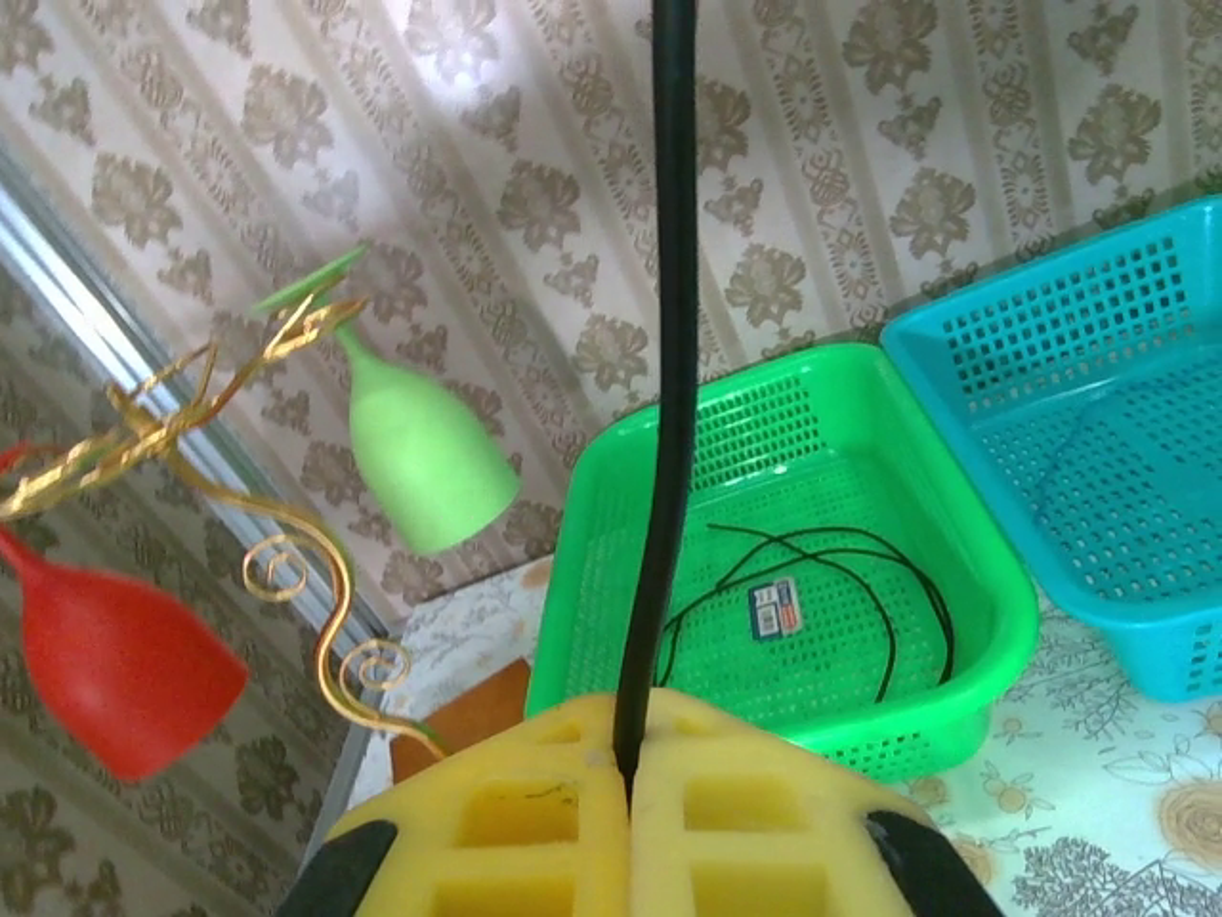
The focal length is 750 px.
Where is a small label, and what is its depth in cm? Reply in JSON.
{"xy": [774, 602], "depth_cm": 52.8}
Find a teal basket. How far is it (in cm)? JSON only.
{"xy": [1066, 373], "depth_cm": 57.8}
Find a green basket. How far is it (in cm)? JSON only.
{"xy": [812, 438], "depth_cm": 63.9}
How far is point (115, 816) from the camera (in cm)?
47.5
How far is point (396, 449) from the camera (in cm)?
41.9
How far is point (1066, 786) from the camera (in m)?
0.354
